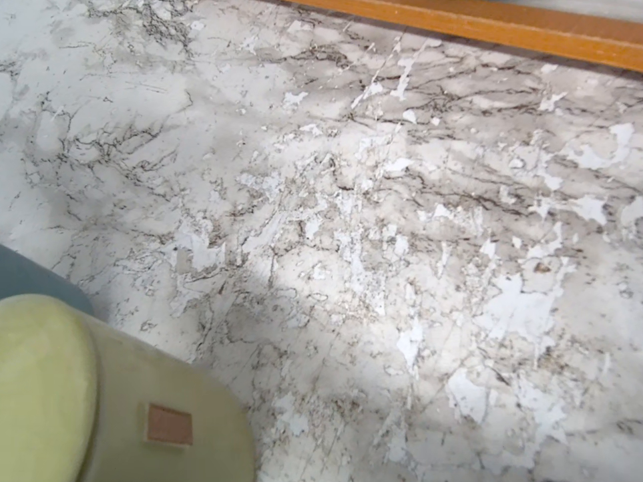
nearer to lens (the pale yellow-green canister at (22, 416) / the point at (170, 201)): the pale yellow-green canister at (22, 416)
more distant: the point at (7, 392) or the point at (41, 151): the point at (41, 151)
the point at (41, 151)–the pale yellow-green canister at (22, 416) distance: 27.9 centimetres
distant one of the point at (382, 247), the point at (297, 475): the point at (382, 247)
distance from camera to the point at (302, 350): 18.4 centimetres
